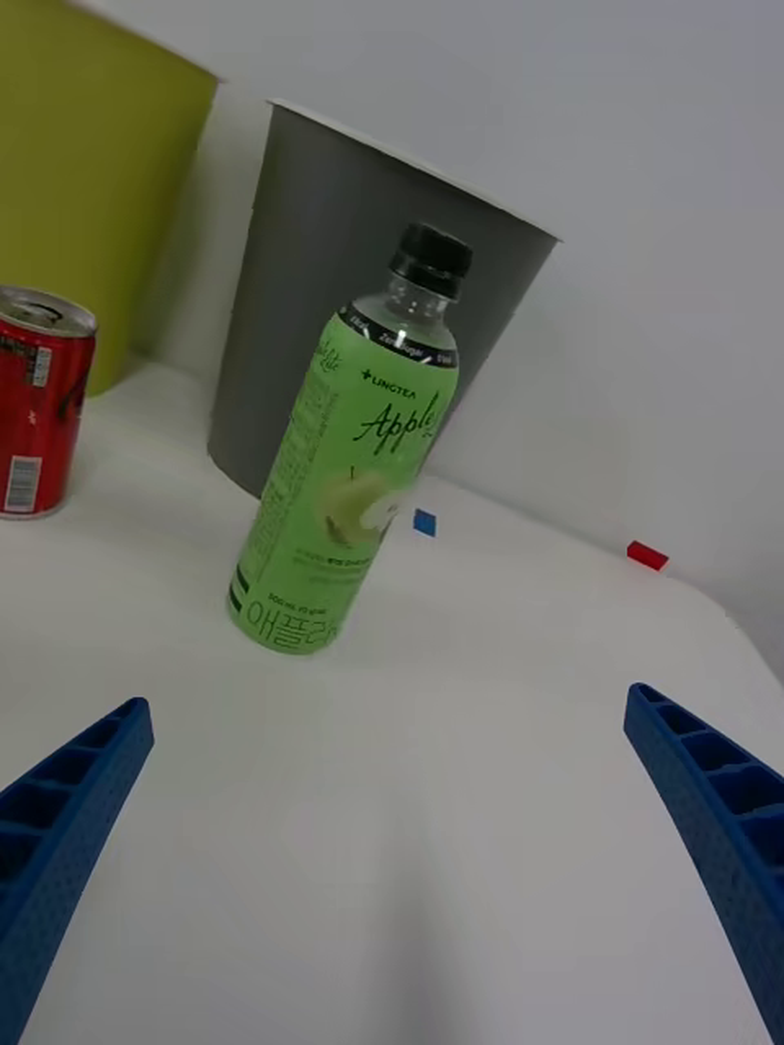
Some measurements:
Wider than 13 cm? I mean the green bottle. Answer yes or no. No
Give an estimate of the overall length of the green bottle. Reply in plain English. Around 20.5 cm, longest side.
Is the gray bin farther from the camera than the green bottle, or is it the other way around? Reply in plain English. I'd go with the gray bin.
